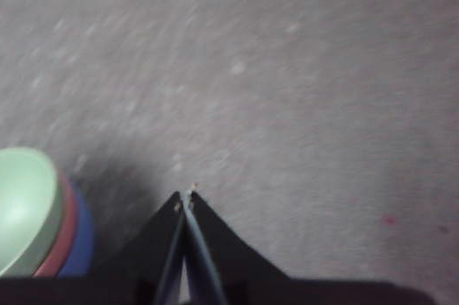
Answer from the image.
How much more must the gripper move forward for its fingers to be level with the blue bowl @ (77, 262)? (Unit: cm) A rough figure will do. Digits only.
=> 14
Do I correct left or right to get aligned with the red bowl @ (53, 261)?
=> left
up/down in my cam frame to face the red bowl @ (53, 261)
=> down
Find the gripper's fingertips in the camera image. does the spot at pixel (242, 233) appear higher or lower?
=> lower
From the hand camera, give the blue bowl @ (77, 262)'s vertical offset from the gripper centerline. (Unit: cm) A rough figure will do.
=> 14 down
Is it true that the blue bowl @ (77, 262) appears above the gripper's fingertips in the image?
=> no
